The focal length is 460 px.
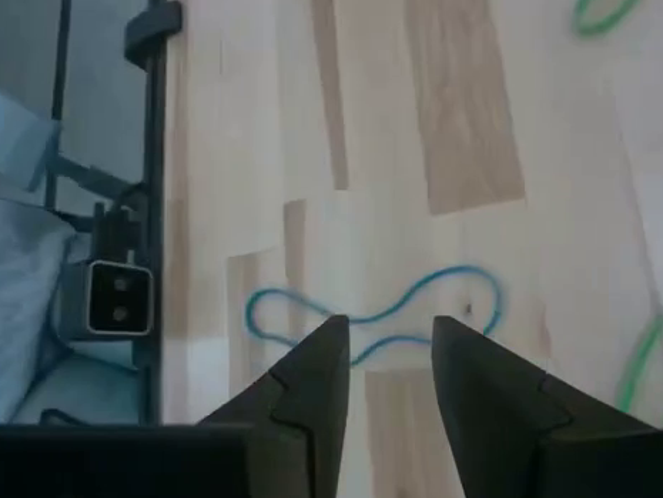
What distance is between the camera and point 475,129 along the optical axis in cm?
23.1

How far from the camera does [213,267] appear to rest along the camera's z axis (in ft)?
0.97

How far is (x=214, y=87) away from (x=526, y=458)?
0.32 meters

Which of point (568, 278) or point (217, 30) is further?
point (217, 30)

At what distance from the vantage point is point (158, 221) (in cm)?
32.5

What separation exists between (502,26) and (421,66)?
0.148 ft

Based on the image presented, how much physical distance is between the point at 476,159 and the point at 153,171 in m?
0.23

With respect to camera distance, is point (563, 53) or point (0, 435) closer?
point (0, 435)

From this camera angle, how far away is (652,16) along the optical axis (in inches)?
7.97

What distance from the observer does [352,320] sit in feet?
0.80

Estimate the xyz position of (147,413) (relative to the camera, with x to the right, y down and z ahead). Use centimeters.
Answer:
(-11.8, 10.5, 29.8)

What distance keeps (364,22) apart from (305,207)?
0.12 m

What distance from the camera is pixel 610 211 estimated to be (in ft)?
0.64

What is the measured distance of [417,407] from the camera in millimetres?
220

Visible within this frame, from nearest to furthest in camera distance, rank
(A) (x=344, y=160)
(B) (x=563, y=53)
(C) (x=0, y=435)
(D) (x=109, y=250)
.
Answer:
1. (C) (x=0, y=435)
2. (B) (x=563, y=53)
3. (A) (x=344, y=160)
4. (D) (x=109, y=250)

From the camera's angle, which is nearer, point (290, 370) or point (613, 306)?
point (290, 370)

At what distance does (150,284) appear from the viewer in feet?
0.98

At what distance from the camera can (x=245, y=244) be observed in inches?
11.25

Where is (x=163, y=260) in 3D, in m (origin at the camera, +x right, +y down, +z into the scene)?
(-0.114, 0.008, 0.315)

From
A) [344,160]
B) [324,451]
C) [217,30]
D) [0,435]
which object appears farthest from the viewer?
[217,30]

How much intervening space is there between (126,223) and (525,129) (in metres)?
0.25

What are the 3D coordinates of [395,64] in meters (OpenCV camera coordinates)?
(0.036, -0.104, 0.260)

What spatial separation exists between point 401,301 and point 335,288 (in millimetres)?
38
